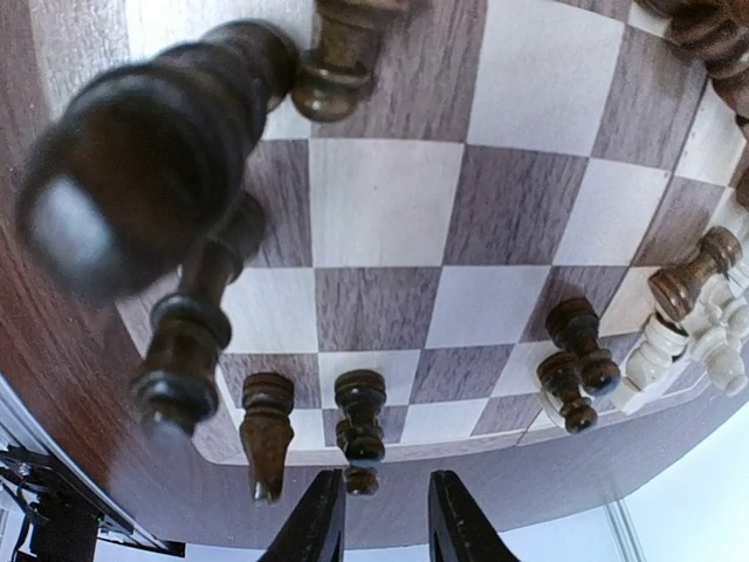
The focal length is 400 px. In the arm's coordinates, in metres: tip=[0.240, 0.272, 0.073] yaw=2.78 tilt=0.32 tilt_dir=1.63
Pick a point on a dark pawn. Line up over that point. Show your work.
Dark pawn: pixel (574, 322)
Spot straight below the gripper: (379, 444)
Error right in the image ≈ 0.057 m
Error up in the image ≈ 0.025 m
Image right, in the arm's axes = (cos(yaw), sin(yaw)) = (cos(2.78), sin(2.78)) = (-0.935, 0.354)
Image up, in the arm's axes = (-sin(yaw), cos(yaw)) = (-0.354, -0.935)
Move = error right · image right + error up · image up = 0.057 · (-0.935, 0.354) + 0.025 · (-0.354, -0.935) = (-0.062, -0.003) m
Goal = tip + move = (0.240, 0.272) + (-0.062, -0.003) = (0.178, 0.269) m
Distance to move = √((-0.062)² + (-0.003)²) = 0.062 m
Lined up to begin with (within 0.02 m)? 0.062 ≥ 0.02, so no
